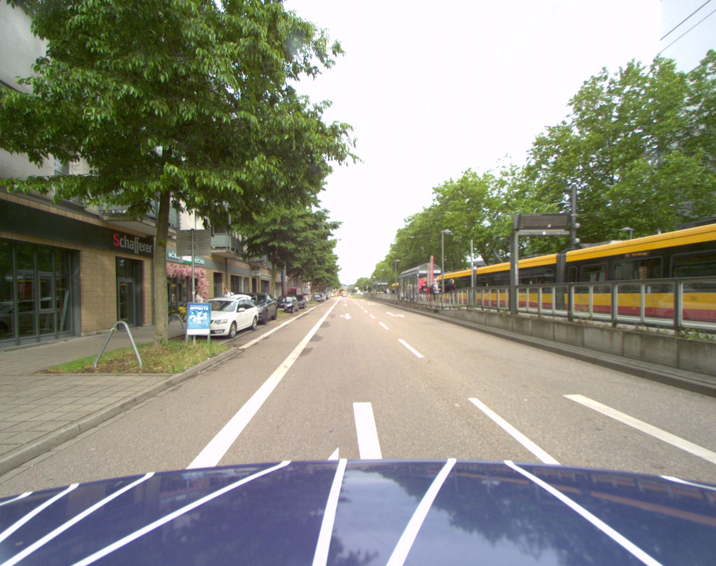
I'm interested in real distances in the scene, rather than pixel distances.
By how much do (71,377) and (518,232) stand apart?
12120mm

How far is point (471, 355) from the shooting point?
26.8 ft

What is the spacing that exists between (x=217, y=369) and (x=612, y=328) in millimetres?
8537

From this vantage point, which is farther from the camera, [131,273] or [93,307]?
[131,273]

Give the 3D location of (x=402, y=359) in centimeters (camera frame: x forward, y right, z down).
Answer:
(797, 108, 191)

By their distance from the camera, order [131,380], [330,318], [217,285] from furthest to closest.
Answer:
[217,285] > [330,318] > [131,380]

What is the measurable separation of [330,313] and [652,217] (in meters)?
27.5

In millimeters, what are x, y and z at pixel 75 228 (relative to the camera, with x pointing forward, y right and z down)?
(10228, -9303, -1788)

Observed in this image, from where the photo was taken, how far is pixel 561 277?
56.1 ft

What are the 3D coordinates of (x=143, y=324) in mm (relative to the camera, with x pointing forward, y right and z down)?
(13851, -9618, 1840)

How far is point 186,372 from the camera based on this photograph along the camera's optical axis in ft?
21.3

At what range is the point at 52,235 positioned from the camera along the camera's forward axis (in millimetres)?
9411

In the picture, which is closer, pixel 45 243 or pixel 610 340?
pixel 610 340

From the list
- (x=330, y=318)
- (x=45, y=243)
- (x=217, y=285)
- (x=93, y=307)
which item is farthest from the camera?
(x=217, y=285)

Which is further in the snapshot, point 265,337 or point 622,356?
point 265,337

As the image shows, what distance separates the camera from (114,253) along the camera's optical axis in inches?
472

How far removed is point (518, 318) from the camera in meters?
10.2

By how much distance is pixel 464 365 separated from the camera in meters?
7.10

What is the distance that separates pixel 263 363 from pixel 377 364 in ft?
9.36

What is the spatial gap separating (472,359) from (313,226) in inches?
646

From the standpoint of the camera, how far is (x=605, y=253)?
14369mm

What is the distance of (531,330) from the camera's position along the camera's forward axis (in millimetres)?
9254

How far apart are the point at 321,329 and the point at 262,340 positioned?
3.39m
